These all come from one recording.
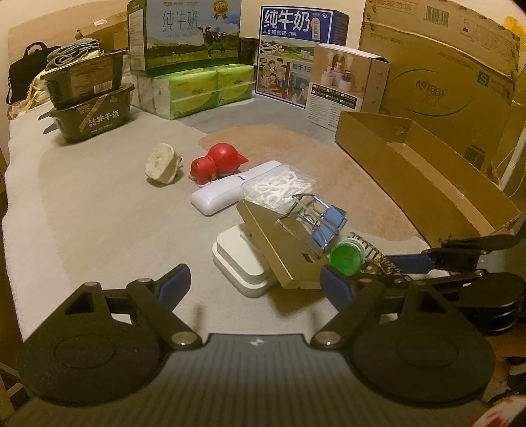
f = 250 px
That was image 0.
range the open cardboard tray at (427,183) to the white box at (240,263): 24 cm
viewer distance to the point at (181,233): 24 cm
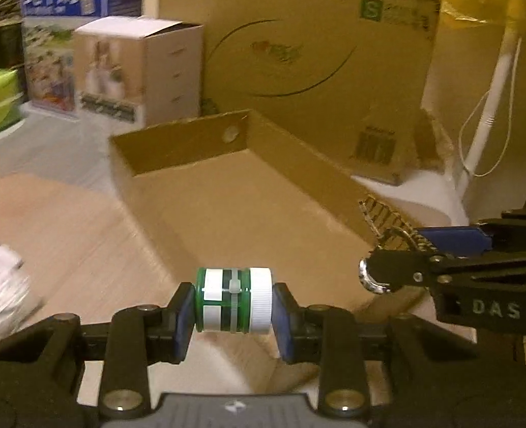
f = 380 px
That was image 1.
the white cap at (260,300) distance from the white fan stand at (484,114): 93 cm
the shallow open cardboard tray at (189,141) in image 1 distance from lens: 48 cm
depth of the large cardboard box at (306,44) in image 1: 46 cm
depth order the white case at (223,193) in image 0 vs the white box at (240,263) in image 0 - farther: the white case
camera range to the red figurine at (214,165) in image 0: 30 cm
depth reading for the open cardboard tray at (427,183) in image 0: 24 cm
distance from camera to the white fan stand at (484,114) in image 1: 82 cm
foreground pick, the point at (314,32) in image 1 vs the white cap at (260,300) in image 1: the white cap at (260,300) in image 1
